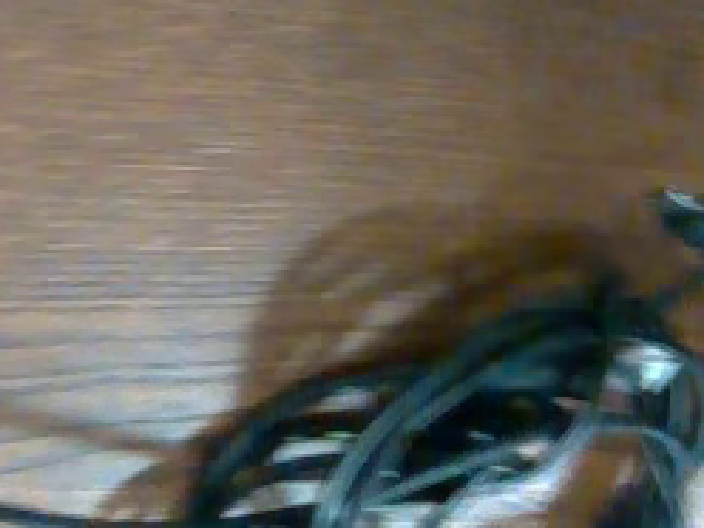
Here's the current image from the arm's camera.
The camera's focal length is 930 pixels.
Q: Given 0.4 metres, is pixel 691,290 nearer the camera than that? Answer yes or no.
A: yes
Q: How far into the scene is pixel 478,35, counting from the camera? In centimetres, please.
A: 19 centimetres
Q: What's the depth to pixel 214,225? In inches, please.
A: 7 inches
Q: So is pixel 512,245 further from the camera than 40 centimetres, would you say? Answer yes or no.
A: no
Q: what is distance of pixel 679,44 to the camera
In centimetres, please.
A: 21 centimetres
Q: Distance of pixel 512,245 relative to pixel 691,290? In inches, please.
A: 2 inches
